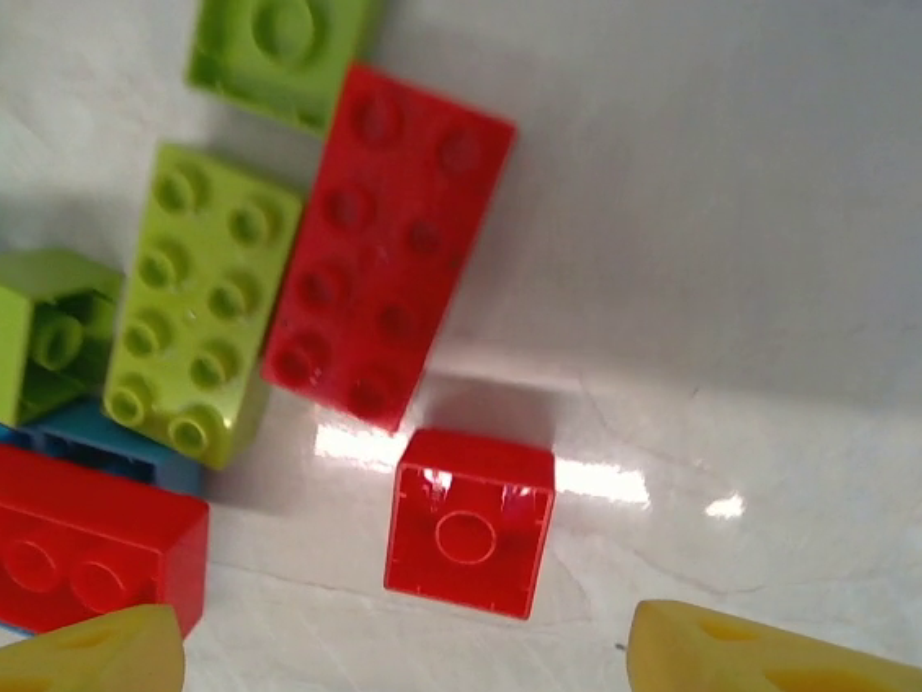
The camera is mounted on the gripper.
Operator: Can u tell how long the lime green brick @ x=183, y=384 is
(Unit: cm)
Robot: About 6.1 cm.
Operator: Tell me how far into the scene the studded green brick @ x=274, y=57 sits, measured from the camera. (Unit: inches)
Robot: The studded green brick @ x=274, y=57 sits about 4.8 in away.
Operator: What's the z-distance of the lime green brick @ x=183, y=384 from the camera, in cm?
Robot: Its depth is about 14.0 cm.
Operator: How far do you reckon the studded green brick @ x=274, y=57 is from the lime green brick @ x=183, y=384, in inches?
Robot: Approximately 2.7 in.
